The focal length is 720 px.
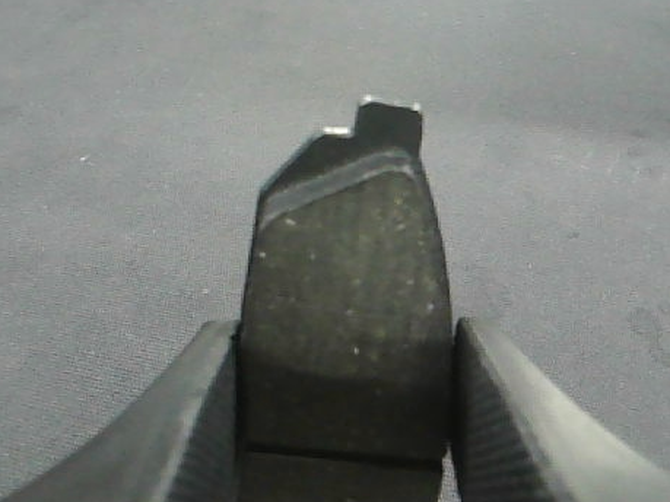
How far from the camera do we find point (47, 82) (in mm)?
656

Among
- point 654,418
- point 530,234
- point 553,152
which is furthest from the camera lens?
point 553,152

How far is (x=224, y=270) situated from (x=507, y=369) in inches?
15.54

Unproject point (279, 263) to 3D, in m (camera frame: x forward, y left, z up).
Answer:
(0.118, 0.009, -0.002)

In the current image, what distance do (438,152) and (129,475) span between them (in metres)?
0.528

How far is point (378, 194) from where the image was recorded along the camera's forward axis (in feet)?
0.387

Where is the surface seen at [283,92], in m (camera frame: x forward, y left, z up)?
(0.646, 0.046, 0.144)

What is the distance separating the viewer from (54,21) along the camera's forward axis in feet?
2.449

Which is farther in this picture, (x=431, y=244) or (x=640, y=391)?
(x=640, y=391)

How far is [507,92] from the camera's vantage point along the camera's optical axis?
0.650m

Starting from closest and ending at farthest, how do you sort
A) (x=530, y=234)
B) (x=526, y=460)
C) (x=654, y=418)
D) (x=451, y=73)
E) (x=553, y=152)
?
(x=526, y=460)
(x=654, y=418)
(x=530, y=234)
(x=553, y=152)
(x=451, y=73)

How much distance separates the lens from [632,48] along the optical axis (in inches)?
28.02

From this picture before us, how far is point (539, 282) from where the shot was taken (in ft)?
1.563

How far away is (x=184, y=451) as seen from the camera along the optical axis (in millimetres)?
85

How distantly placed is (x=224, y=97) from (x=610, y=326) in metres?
0.379

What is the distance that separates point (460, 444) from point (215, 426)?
0.127ft

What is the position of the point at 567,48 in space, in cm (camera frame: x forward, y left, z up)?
(71.3, -23.4, 20.4)

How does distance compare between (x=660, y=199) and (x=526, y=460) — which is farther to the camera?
(x=660, y=199)

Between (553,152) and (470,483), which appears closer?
(470,483)

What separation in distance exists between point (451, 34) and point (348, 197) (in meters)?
0.665

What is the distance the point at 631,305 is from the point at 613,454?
16.28 inches

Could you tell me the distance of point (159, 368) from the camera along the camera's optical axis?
428 mm

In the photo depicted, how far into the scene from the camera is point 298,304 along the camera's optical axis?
11.8 centimetres
